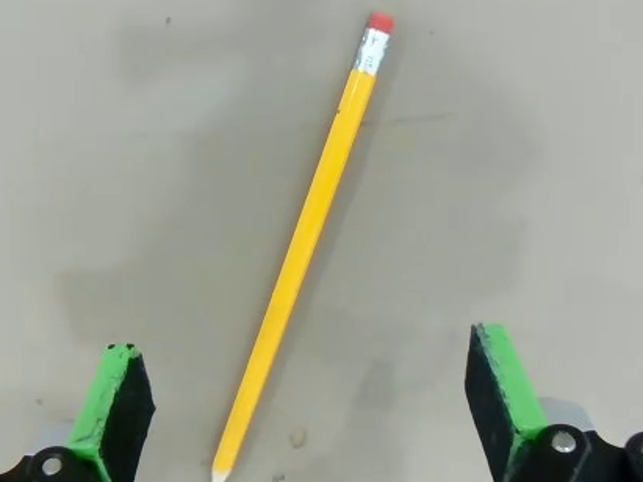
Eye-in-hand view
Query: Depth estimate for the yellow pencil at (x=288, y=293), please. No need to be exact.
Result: Around 18 cm.
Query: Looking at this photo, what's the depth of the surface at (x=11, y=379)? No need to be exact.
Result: 18 cm or so.
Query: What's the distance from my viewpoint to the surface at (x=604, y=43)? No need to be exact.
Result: It's roughly 17 cm from the lens.
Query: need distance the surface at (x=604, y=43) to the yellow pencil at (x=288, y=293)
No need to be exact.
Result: They're about 13 cm apart.
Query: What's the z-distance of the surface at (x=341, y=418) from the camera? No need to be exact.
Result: Around 21 cm.
